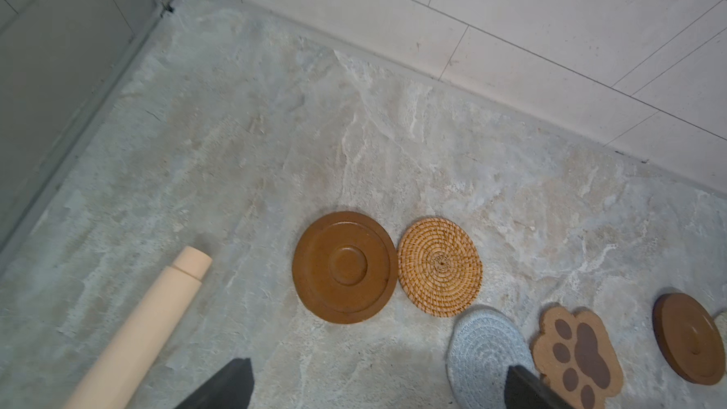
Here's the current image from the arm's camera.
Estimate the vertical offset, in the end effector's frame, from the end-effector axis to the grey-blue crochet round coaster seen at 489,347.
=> down by 169 mm
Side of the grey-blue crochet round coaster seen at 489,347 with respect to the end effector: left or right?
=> right
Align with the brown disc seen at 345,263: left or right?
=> left
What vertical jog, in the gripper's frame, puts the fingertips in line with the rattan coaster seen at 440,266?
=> down by 105 mm
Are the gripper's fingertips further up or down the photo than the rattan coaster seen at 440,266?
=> down
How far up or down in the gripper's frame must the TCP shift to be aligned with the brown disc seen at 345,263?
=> down by 86 mm
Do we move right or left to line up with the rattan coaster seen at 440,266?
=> right
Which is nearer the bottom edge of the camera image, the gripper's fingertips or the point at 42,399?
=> the point at 42,399
